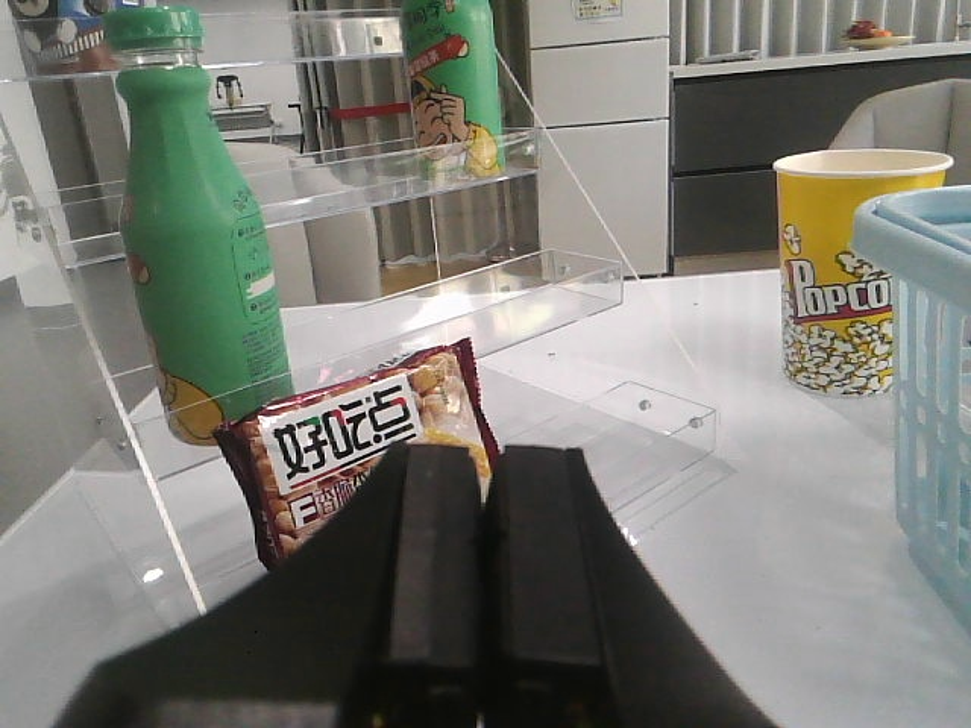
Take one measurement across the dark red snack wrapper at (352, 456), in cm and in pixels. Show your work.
Physical size ~ 12.8 cm
Endpoints: (244, 493), (481, 413)
Size in pixels = sqrt((481 - 244)**2 + (493 - 413)**2) = 250 px
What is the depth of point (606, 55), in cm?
343.8
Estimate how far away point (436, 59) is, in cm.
50.8
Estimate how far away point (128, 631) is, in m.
0.398
